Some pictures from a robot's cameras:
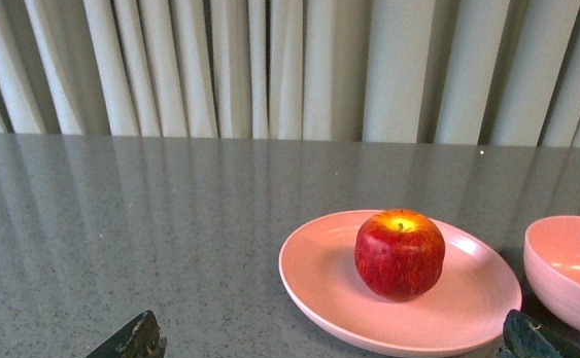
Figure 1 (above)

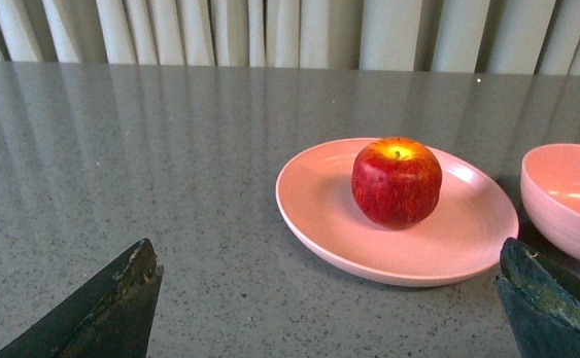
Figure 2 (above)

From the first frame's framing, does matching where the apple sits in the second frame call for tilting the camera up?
no
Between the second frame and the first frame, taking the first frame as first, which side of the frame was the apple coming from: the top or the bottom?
the bottom
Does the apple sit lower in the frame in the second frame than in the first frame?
no
